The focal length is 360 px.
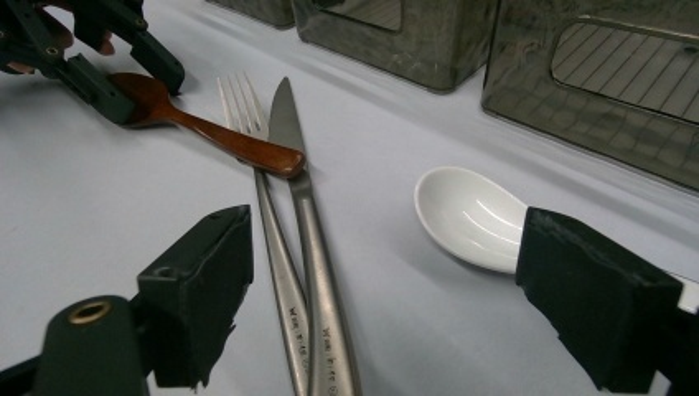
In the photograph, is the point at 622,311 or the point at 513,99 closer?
the point at 622,311

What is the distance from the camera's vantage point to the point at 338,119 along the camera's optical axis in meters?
0.220

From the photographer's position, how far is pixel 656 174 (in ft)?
0.527

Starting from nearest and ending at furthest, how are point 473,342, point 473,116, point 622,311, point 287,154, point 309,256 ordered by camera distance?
point 622,311
point 473,342
point 309,256
point 287,154
point 473,116

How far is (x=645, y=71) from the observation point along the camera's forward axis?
0.703ft

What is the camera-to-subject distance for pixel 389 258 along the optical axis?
5.96 inches

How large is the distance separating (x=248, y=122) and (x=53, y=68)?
0.388 ft

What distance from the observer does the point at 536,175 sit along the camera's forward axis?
6.79 inches

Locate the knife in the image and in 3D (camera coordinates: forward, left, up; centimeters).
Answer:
(319, 273), at (14.6, 1.2, -3.1)

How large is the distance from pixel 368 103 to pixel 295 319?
14.4cm

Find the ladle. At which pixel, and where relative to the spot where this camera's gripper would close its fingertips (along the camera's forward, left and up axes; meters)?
(467, 215), offset (0.037, -0.040, -0.001)

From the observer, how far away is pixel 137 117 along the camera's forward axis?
23.2cm

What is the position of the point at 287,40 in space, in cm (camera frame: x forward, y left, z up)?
(30.2, 5.2, 13.3)

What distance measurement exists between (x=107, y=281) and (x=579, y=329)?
180 millimetres

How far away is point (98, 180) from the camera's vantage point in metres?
0.209

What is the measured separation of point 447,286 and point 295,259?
6.4 centimetres

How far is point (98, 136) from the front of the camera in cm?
24.0

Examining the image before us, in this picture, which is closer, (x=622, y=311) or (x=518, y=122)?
(x=622, y=311)

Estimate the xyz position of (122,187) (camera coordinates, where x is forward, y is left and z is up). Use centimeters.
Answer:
(20.2, 12.9, 0.6)
